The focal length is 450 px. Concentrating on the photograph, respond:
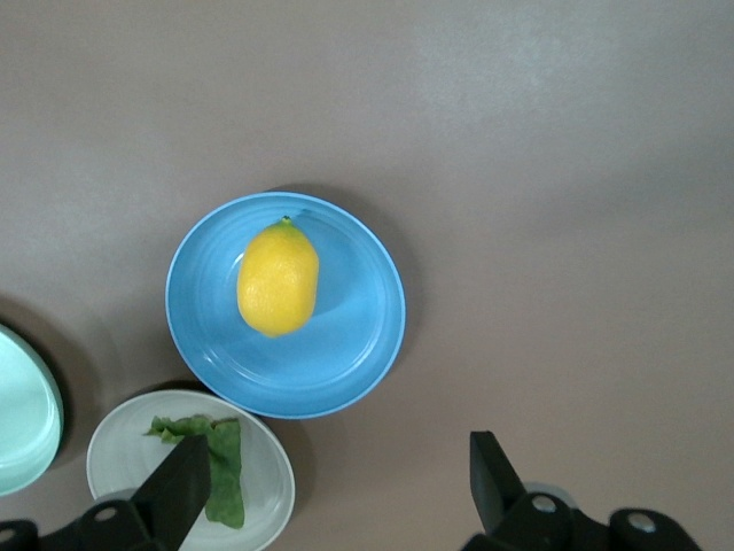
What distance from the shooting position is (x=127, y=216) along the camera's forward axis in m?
0.37

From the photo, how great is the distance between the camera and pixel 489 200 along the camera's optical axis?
13.84 inches

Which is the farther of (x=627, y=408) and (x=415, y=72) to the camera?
(x=627, y=408)

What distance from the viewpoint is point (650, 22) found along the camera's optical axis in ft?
1.03

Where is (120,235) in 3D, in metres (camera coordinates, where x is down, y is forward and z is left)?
(-0.035, 0.373, 0.211)

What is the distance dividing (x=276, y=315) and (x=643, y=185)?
0.30m

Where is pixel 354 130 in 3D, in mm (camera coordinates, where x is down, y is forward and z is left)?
(-113, 342, 12)

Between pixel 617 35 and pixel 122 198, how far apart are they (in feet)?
1.32

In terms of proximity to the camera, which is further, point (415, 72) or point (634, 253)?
point (634, 253)

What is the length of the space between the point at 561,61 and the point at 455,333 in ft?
0.74

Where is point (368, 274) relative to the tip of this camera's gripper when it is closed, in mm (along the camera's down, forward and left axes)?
(-62, 200, -10)

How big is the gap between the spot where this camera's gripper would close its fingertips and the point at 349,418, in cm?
25.6

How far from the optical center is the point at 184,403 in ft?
1.31

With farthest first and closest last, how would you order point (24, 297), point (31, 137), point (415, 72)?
point (24, 297), point (31, 137), point (415, 72)

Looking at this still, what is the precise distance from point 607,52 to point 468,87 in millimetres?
102

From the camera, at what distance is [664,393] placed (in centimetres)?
38.8

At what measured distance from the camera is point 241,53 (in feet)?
1.09

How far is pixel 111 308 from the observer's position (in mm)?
392

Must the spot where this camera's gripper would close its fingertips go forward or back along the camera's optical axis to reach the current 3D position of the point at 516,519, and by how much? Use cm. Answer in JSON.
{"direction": "back", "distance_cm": 6.4}

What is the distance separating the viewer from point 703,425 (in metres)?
0.40

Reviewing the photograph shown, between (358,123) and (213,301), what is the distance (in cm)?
18.8

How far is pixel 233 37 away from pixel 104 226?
0.616 ft

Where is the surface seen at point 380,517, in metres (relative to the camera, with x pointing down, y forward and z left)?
(0.238, 0.437, -0.010)

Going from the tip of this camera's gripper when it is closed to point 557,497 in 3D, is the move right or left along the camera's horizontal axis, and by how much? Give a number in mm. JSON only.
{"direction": "right", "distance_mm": 56}

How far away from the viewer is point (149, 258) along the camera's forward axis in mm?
378

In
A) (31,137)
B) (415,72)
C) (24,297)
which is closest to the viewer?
(415,72)

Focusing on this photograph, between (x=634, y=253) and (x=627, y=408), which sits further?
(x=627, y=408)
